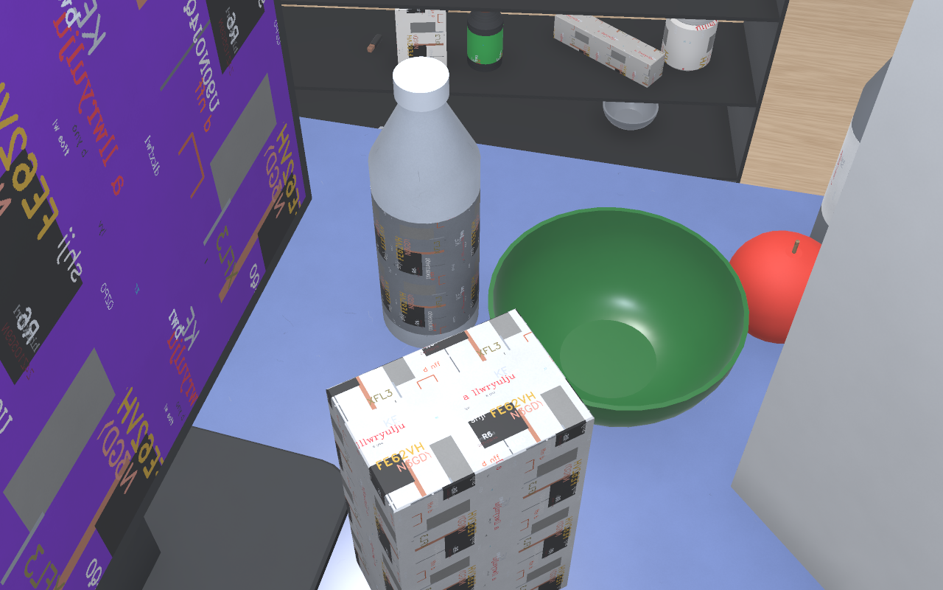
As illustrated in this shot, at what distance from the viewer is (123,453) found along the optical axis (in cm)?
51.8

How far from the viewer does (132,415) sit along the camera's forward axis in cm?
51.9

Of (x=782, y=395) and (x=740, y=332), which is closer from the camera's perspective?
(x=782, y=395)

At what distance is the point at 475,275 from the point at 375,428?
231 millimetres

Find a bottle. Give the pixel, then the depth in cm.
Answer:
(426, 209), 61.3 cm

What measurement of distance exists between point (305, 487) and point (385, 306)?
13.3 centimetres

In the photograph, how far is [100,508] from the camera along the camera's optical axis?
0.51 m

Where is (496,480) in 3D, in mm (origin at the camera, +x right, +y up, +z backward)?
(11, -80, -472)

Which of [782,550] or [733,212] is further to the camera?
[733,212]

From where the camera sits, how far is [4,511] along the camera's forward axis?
42.9 cm

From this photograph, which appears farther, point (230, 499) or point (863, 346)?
point (230, 499)

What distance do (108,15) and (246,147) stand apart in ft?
0.53

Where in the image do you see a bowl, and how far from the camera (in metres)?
(626, 310), 0.728 metres

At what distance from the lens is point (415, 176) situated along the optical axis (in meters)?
0.60

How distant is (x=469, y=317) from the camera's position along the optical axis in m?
0.71

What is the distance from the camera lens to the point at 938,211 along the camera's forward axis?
16.39 inches

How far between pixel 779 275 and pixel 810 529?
0.16 m

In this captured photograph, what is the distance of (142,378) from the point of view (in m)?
0.52

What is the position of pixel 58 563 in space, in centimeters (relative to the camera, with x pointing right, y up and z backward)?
(-18.2, -11.8, -48.0)
